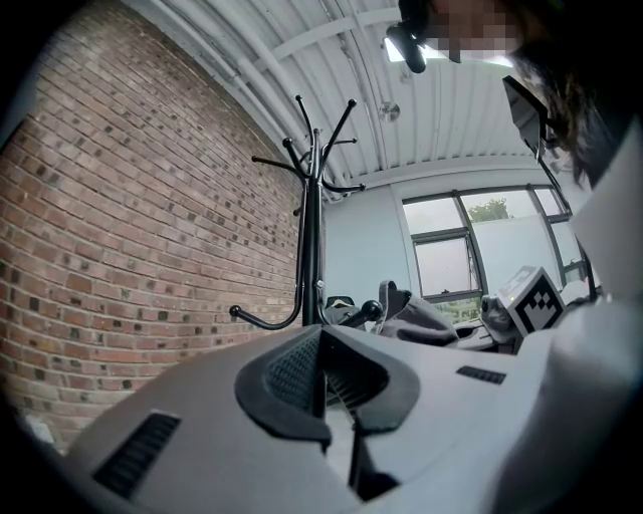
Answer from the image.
(1) Pick the nearer of the spot at pixel <374, 198> and the pole located at <309, 252>.
Solution: pole located at <309, 252>
(2) the depth at the spot at pixel <333, 252>? Measure in feet. Digits only.
Solution: 7.0
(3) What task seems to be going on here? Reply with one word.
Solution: Hanging
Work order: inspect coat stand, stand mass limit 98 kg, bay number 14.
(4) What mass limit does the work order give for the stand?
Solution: The work order gives a mass limit of 98 kg.
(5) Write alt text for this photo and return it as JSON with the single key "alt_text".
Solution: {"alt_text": "Wide-angle view of a black coat stand with knobbed hooks beside a brick wall, with a window behind it."}
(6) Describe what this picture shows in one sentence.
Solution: A wide-angle camera looks past dark gripper jaws at a black coat stand in a room with a brick wall, a white ridged ceiling and a window, with part of a person at the upper right.
